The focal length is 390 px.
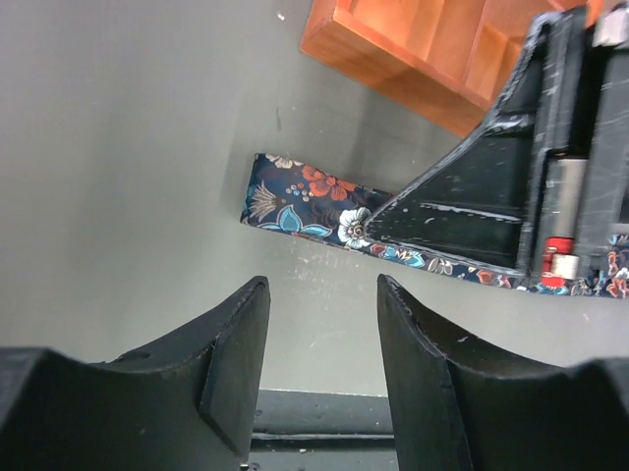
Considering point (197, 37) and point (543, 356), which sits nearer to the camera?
point (197, 37)

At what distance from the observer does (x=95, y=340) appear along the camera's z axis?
205mm

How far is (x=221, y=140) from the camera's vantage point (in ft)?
0.727

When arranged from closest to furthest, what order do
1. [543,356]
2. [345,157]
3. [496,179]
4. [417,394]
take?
[417,394], [496,179], [345,157], [543,356]

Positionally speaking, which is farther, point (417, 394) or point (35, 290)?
point (35, 290)

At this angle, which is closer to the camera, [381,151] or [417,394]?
[417,394]

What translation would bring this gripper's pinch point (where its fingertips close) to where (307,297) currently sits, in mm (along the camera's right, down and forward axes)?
(-9, 21, 103)

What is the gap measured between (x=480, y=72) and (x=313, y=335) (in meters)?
0.231

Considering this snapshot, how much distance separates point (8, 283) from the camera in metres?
0.187

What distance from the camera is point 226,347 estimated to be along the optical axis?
87mm

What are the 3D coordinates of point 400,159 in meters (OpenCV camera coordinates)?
(0.057, -0.054, 0.271)

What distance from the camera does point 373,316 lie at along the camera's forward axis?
275 millimetres

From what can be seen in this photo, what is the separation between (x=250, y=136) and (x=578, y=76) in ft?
0.533

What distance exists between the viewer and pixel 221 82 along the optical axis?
21.9 cm

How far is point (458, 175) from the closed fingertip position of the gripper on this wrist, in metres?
0.081

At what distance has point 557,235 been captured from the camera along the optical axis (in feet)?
0.462

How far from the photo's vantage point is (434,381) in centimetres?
7.1

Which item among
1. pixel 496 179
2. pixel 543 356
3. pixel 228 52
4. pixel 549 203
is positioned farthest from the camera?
pixel 543 356

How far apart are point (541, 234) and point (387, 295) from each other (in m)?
0.068

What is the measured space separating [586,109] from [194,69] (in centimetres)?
18.8

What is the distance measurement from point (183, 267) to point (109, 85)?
0.339ft

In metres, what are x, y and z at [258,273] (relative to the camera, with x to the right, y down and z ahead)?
(-0.037, 0.023, 0.238)

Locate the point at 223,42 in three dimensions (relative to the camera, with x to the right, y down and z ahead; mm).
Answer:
(-55, -110, 217)

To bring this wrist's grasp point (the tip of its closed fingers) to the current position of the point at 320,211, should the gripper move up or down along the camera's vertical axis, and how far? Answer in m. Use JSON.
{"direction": "up", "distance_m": 0.032}

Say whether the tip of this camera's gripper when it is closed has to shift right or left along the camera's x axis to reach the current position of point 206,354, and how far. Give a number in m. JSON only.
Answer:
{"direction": "left", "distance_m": 0.023}

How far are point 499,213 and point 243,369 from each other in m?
0.126

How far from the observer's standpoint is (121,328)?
209 millimetres
